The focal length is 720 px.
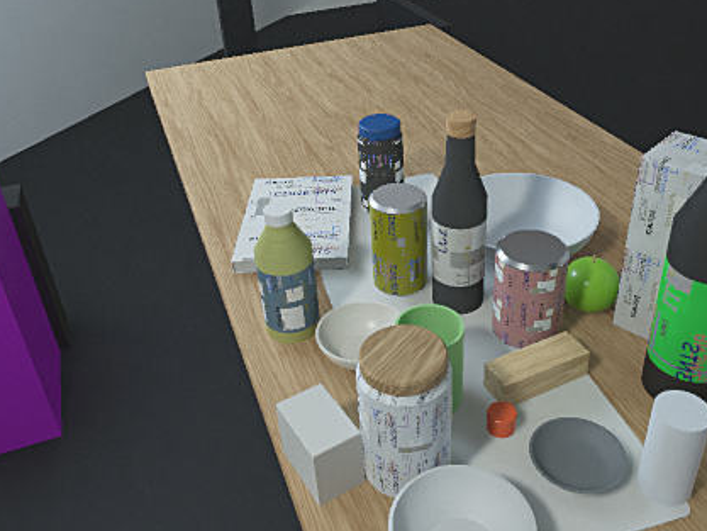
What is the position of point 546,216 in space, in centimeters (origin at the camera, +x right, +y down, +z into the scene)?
(25.9, -6.6, 95.6)

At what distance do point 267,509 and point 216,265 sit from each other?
97.0 cm

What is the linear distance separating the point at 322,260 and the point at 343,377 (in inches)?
7.66

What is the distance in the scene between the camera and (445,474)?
0.61 meters

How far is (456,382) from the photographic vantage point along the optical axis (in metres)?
0.69

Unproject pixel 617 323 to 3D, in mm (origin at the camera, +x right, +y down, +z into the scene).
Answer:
(291, 63, 790)

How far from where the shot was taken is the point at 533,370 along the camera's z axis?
27.55 inches

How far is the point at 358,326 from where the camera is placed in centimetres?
80.3

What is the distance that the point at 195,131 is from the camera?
1.29m

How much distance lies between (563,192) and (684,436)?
1.480 ft

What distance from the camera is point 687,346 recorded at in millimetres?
646

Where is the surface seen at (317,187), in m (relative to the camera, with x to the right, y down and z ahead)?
(-0.052, -0.114, 1.050)

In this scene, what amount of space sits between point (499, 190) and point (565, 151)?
0.749 feet

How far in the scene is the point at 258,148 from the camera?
3.989 ft

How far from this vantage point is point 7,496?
5.935 ft

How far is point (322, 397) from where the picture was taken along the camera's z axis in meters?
0.65

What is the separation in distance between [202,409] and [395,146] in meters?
1.27
